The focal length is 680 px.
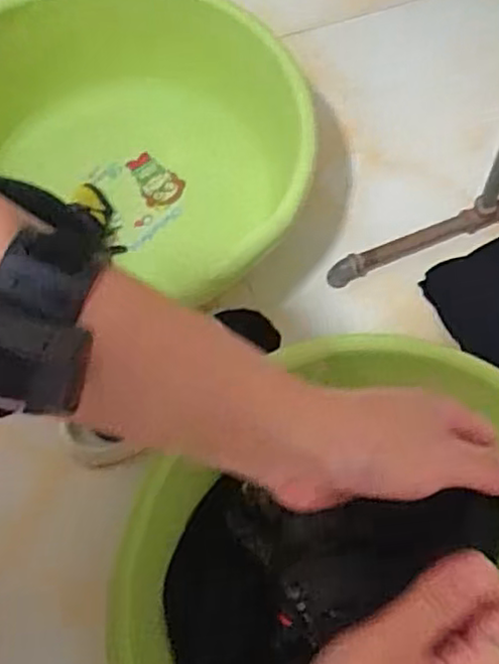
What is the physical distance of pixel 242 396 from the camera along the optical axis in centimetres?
27.9

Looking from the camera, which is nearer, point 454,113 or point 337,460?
point 337,460

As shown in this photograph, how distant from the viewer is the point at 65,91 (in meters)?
0.977

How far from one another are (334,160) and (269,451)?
656mm

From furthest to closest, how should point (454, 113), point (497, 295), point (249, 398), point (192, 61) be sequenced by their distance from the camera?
point (454, 113) > point (192, 61) > point (497, 295) > point (249, 398)

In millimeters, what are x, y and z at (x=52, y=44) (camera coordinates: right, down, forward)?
(-260, -386, 942)

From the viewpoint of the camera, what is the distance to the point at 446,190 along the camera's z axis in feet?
3.004

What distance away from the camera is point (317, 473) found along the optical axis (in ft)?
0.959

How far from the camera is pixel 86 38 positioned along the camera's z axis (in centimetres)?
92.3

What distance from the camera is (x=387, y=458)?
288 millimetres

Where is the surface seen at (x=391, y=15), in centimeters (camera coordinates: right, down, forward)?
(21.9, -48.8, 102.3)

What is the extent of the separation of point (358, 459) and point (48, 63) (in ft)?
2.806

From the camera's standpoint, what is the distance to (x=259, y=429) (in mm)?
282

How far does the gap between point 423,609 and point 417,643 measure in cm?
1.3

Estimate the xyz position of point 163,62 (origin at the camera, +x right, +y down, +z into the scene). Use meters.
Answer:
(-0.112, -0.360, 0.922)

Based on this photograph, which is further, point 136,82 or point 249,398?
point 136,82

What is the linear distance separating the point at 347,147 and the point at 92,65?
0.368 m

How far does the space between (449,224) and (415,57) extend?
1.174 ft

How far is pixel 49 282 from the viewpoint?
0.291 meters

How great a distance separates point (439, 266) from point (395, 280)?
0.058 meters

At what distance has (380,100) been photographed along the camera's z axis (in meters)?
1.115

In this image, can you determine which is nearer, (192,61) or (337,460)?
(337,460)

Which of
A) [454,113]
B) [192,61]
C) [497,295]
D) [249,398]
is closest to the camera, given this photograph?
[249,398]
